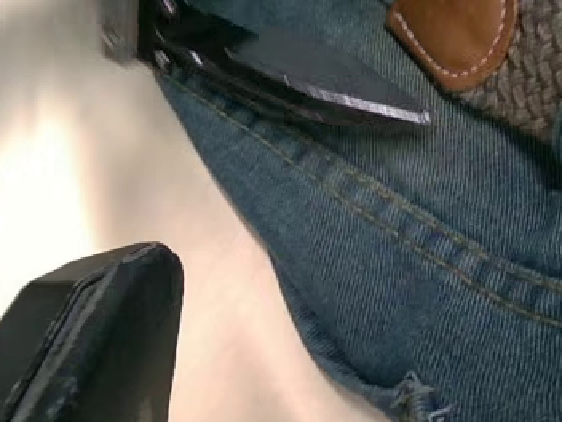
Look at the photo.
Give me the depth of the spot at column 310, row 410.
Roughly 146 mm
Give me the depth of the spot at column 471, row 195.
Roughly 136 mm
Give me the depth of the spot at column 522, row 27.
Roughly 131 mm
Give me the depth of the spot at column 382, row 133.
Roughly 153 mm
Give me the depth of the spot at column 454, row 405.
Roughly 120 mm
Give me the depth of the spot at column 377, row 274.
Roughly 143 mm
